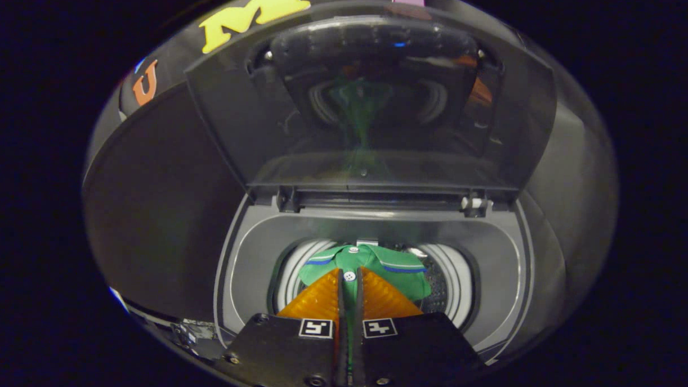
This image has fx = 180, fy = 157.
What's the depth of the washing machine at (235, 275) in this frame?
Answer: 6.4 inches
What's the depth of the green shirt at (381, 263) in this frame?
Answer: 5.6 inches
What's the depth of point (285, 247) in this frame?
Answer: 8.7 inches
